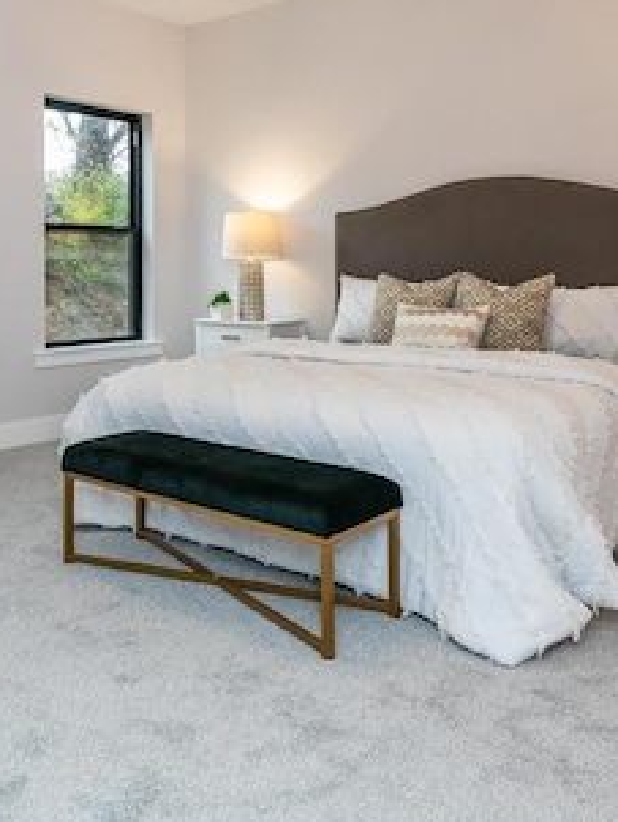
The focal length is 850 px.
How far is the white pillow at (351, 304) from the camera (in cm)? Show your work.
Endpoints: (358, 277), (349, 342)
Physical size: about 34.9 cm
Size in the image = sqrt((358 - 349)^2 + (342 - 277)^2) = 66 px
Distance = focal length * physical size / size in the image = 850 * 34.9 / 66 = 449.5 cm
